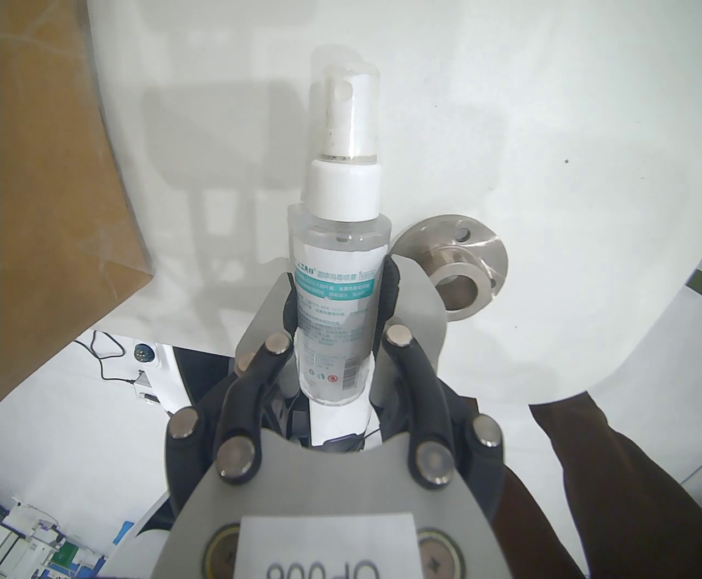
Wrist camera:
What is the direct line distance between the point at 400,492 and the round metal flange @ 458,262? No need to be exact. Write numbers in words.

three inches

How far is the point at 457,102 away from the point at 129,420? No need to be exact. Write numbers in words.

seventy-three inches

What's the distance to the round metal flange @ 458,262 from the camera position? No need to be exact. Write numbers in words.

four inches

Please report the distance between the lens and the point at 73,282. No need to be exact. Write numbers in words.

four inches

